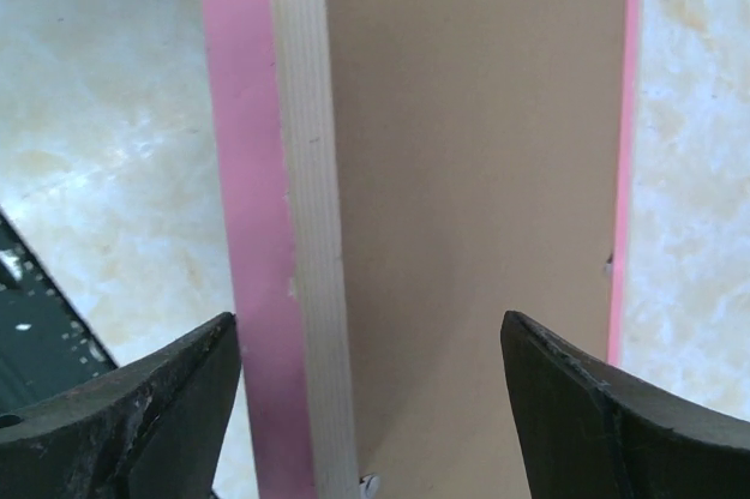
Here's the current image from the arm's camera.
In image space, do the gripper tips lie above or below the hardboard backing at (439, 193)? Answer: Below
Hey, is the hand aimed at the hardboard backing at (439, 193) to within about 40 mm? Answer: Yes
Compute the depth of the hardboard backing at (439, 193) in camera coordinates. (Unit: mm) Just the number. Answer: 187
